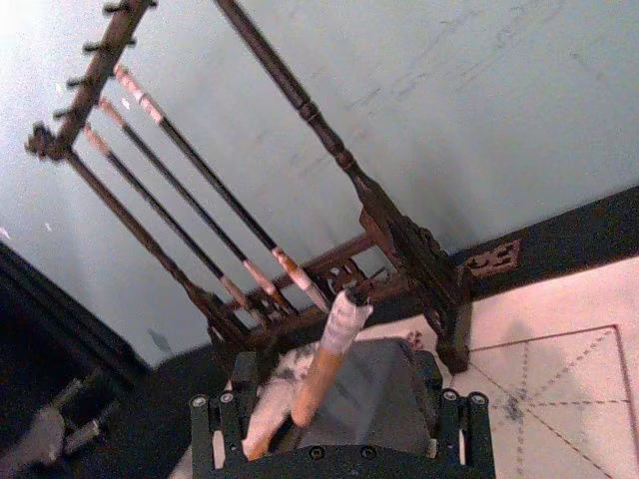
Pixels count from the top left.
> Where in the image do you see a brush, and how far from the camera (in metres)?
column 324, row 370, 0.19 m
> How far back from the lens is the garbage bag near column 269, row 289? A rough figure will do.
No garbage bag visible.
